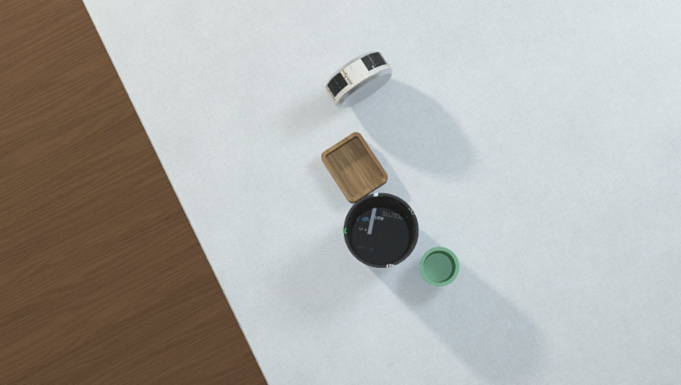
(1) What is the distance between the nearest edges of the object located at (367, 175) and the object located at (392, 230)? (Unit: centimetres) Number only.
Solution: 1.3
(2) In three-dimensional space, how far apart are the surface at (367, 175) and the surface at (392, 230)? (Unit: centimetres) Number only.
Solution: 7.9
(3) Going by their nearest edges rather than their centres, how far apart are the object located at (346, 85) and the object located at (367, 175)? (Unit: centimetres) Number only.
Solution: 3.4
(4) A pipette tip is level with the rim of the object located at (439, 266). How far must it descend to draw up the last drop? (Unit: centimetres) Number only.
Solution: 2.8
